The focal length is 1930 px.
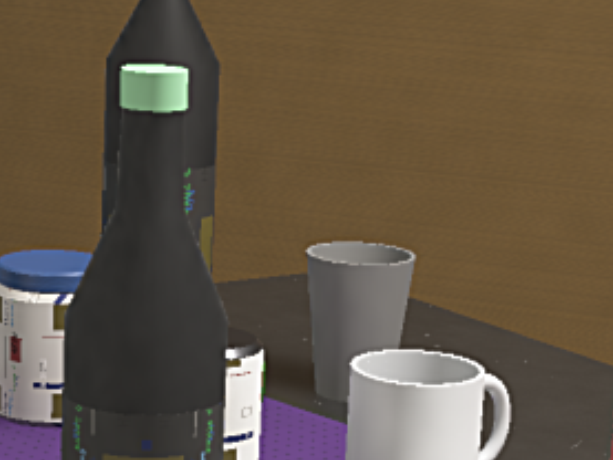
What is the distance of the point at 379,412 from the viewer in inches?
45.47

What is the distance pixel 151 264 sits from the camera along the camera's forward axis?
86.5cm

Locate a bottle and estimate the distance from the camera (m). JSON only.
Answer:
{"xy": [142, 436], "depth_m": 0.867}

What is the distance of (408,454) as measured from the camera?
1.153 metres

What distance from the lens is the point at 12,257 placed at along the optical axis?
1.351m

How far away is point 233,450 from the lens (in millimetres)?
1098

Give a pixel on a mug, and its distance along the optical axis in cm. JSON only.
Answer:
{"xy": [417, 438], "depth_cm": 115.1}
